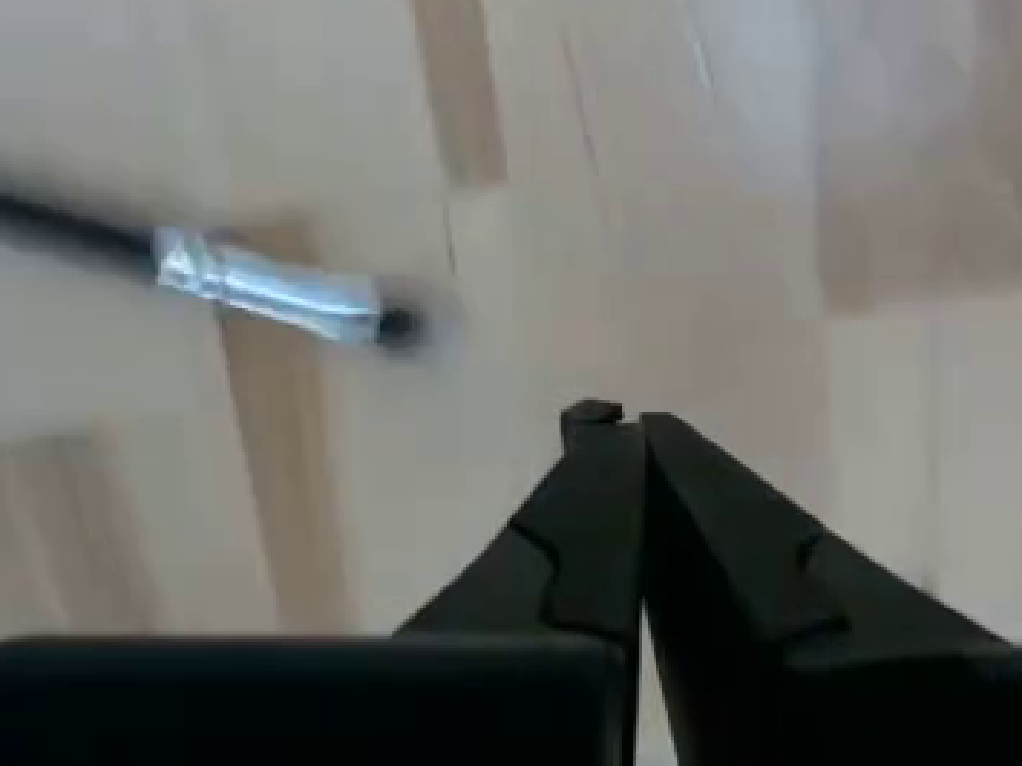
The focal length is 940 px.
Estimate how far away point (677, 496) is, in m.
0.082
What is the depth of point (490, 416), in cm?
13.4
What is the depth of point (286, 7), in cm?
12.1
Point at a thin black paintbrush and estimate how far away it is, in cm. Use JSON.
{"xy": [171, 257], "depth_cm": 12.6}
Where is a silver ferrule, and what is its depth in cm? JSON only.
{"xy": [306, 298], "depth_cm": 12.9}
